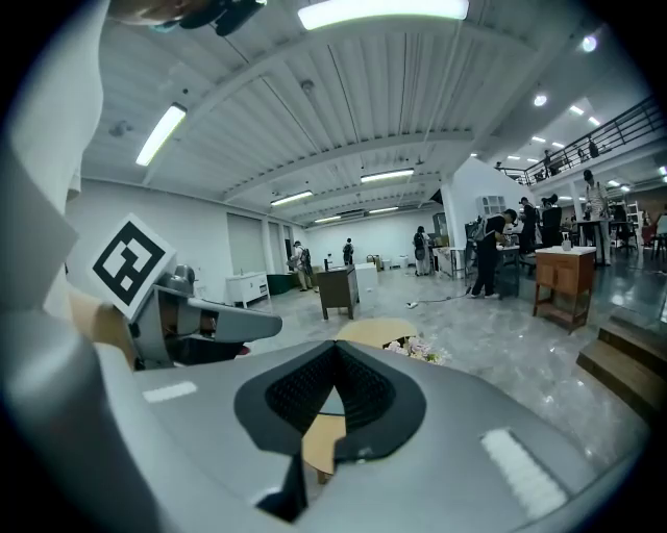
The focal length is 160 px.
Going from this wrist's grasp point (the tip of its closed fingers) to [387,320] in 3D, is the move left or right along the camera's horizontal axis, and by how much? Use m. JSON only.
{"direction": "right", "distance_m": 0.379}

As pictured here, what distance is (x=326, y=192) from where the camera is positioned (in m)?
4.262

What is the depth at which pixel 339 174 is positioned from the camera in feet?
11.020

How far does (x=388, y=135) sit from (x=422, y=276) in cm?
357.3

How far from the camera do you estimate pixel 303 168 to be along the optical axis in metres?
2.565

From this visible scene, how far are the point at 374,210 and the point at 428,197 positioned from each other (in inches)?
71.97

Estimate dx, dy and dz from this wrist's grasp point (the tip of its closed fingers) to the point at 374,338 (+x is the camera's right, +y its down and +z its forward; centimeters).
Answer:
(23.6, 38.3, 75.3)

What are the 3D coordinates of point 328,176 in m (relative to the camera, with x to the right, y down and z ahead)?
(-0.158, -2.073, 3.402)

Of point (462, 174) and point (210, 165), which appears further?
point (462, 174)

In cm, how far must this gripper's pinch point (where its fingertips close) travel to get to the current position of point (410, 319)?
216.2

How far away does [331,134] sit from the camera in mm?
2020

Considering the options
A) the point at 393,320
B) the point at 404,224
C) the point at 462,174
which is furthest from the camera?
the point at 404,224

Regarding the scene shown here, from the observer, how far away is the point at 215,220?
10.613ft

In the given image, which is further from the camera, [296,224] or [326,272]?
[296,224]

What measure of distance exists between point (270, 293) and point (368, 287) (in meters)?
2.894

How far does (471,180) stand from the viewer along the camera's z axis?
3064 millimetres

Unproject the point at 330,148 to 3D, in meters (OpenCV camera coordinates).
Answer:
(-0.081, -2.024, 2.366)

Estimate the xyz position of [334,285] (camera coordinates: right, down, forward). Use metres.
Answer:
(-0.022, 0.302, 2.239)

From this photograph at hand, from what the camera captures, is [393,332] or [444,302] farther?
[444,302]

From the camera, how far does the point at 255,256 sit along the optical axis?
14.780ft

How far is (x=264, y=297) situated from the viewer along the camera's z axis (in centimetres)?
429.9

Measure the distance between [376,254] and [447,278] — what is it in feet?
7.239

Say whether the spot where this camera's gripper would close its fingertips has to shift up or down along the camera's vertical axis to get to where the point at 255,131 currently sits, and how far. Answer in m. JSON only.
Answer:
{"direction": "up", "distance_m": 1.901}

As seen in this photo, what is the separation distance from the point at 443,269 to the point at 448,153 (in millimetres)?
2673

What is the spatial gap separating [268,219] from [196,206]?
228.8 cm

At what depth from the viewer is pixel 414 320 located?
6.054 feet

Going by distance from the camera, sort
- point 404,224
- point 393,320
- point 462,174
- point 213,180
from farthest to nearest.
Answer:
point 404,224 → point 462,174 → point 213,180 → point 393,320
